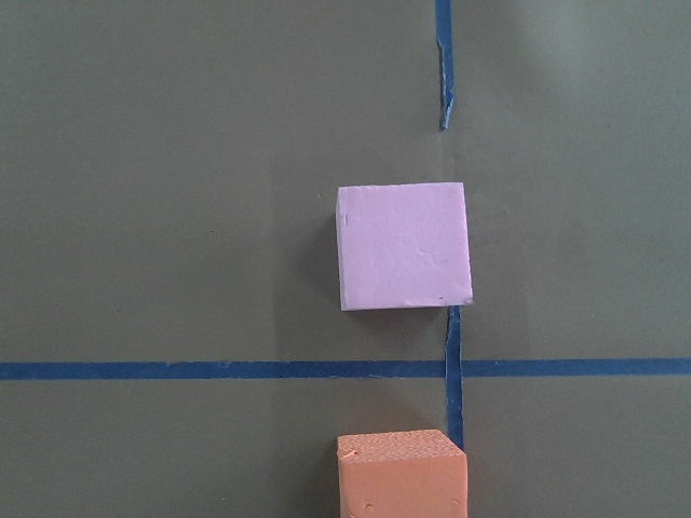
Tell me the distance from the viewpoint to the spot at pixel 367,64.
A. 0.187 metres B. 0.314 metres
-> B.
Which object has the greater depth, the spot at pixel 395,302 or the spot at pixel 681,341?
A. the spot at pixel 395,302 B. the spot at pixel 681,341
-> B.
Along the viewing direction, how far away is the spot at pixel 238,21?
A. 0.456 metres B. 0.312 metres
-> B.
